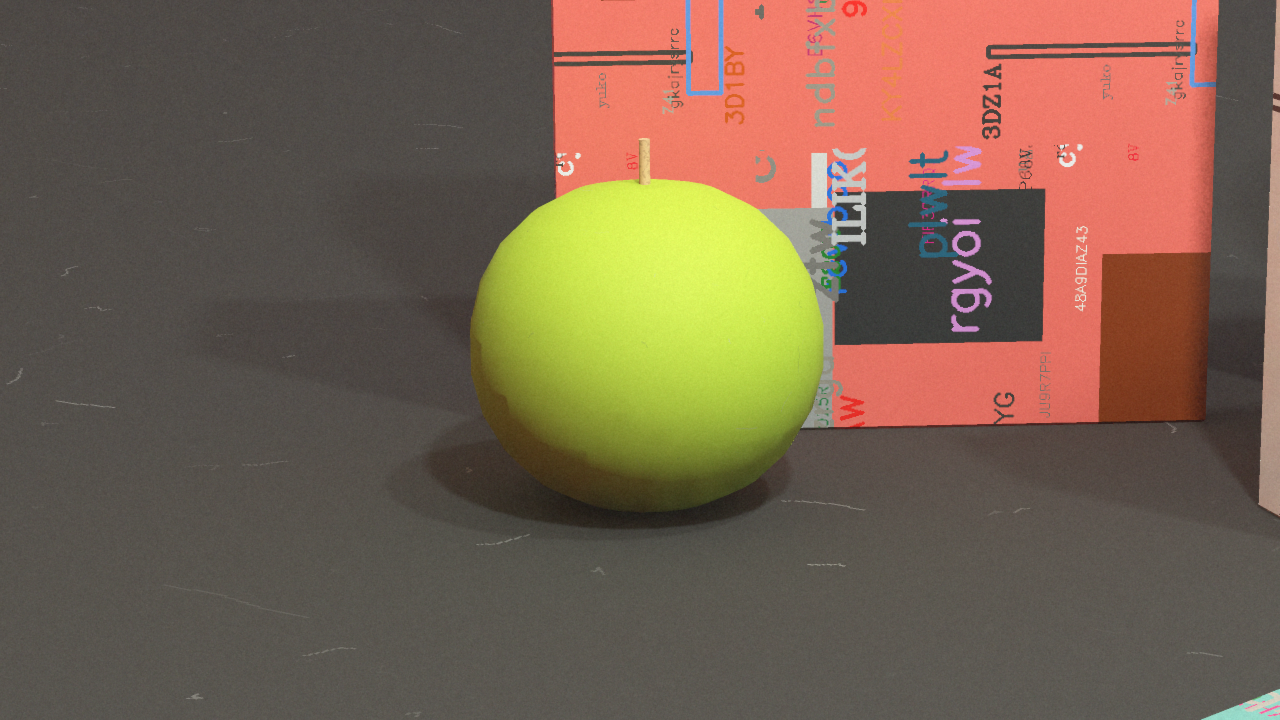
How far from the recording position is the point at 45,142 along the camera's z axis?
122.9 centimetres

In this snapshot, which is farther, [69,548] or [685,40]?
[685,40]

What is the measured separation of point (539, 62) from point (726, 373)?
2.193ft

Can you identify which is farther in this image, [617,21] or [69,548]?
[617,21]

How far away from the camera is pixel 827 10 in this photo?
813 millimetres

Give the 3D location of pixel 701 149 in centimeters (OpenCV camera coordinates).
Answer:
(1.5, -5.1, 82.1)

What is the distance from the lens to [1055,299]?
833mm

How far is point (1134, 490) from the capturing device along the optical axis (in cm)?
78.6

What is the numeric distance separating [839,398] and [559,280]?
12.0 centimetres

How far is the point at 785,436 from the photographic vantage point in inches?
29.85

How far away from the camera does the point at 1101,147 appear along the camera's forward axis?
824 millimetres

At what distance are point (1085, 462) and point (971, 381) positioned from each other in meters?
0.04

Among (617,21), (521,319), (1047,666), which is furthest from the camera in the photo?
(617,21)

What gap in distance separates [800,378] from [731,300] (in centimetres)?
2.7

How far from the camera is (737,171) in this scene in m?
0.82

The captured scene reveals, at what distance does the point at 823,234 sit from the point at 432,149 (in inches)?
15.79

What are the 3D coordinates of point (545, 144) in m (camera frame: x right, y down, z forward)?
(-0.034, -0.077, 1.214)

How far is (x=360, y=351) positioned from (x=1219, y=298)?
24.7cm

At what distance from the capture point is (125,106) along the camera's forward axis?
4.266 feet

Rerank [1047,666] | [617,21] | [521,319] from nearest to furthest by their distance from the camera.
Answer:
[1047,666] → [521,319] → [617,21]

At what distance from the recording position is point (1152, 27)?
817mm

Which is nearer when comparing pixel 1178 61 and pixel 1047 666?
pixel 1047 666

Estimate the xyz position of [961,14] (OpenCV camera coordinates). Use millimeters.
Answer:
(77, -83, 815)
